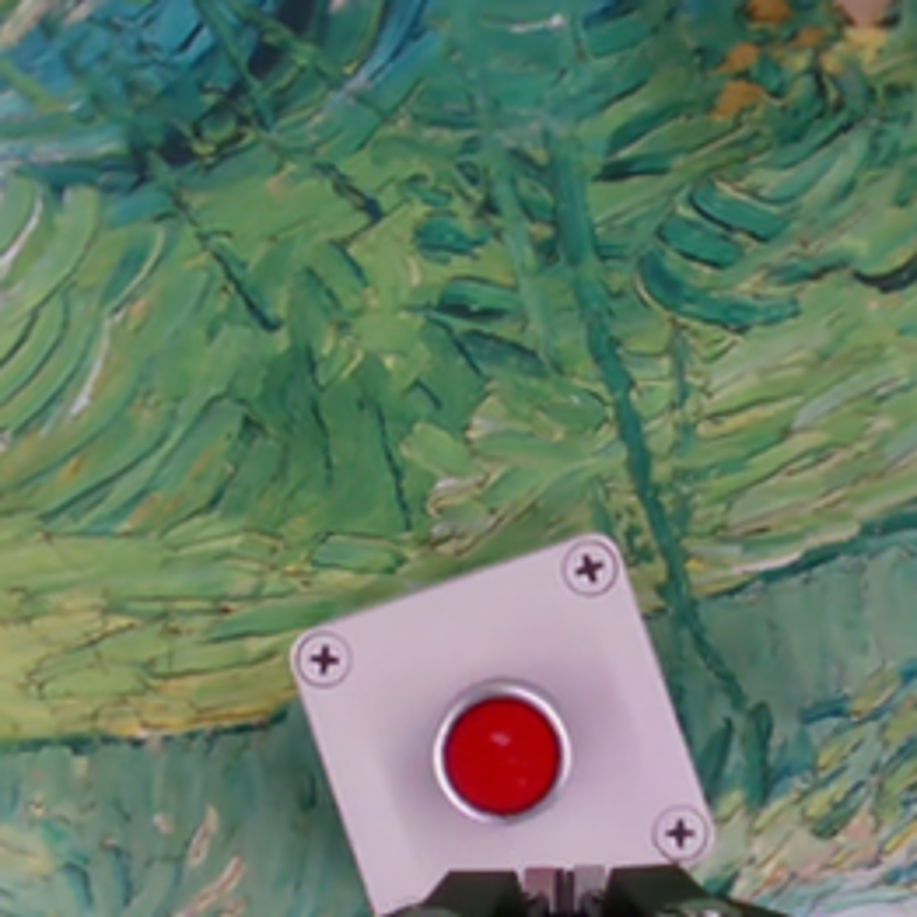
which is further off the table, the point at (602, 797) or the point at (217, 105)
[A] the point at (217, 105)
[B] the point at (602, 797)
B
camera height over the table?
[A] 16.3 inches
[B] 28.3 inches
A
